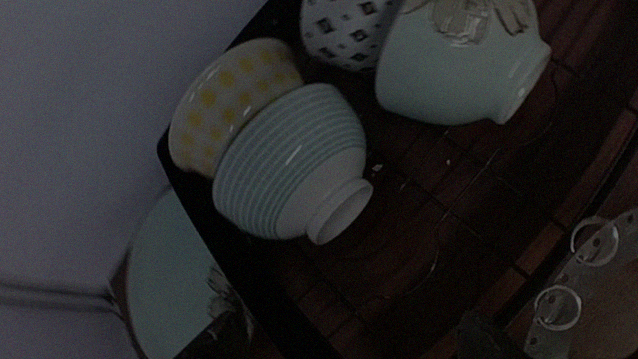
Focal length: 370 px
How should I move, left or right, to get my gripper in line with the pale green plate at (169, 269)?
Left.

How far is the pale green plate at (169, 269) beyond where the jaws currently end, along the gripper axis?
17.9 cm.

